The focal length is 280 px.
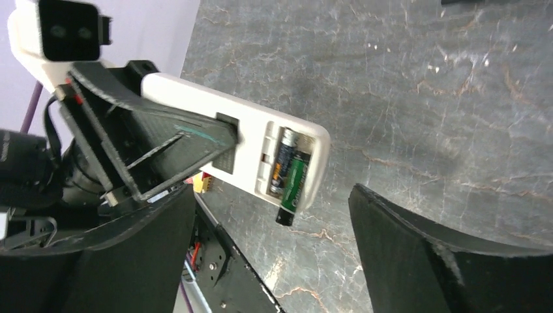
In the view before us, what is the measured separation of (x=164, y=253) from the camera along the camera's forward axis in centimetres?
10.7

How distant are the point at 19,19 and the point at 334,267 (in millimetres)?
313

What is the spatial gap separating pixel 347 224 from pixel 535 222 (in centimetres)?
13.3

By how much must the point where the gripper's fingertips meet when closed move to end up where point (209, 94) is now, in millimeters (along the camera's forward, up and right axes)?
(18, 54, -38)

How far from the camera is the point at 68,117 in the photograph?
0.187 metres

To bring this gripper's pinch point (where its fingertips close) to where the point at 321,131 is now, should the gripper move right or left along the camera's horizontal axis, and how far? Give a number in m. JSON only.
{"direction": "right", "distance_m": 0.026}

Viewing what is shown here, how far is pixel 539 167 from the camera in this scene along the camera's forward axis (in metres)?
0.171

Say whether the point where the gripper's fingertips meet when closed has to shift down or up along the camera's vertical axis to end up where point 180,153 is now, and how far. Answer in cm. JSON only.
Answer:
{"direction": "up", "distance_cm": 1.9}

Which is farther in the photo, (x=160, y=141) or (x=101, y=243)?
(x=160, y=141)

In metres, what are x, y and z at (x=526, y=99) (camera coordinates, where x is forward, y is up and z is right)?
(0.178, 0.037, 0.160)

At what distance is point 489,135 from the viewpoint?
19.0cm

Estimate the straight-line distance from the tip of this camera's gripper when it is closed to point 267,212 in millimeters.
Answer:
206

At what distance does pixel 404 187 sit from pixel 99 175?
22.9 centimetres

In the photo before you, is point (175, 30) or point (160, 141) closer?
point (160, 141)

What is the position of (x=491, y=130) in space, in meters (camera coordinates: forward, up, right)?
(0.190, 0.019, 0.147)

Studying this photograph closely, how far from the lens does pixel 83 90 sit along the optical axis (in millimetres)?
182

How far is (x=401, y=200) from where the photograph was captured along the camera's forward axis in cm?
23.1

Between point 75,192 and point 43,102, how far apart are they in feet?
1.291

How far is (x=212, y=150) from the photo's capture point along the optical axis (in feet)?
0.548

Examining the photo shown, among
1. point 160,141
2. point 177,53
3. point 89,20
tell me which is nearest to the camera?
point 160,141

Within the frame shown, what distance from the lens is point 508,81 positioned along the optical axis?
0.184 meters

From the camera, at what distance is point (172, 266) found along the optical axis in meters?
0.116

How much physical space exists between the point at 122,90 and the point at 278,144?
112 millimetres

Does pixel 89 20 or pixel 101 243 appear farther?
pixel 89 20

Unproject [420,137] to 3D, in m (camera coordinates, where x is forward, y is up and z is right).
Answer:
(0.223, 0.016, 0.115)

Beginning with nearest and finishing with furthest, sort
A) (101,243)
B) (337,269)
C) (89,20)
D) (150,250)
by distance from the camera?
(101,243) → (150,250) → (89,20) → (337,269)
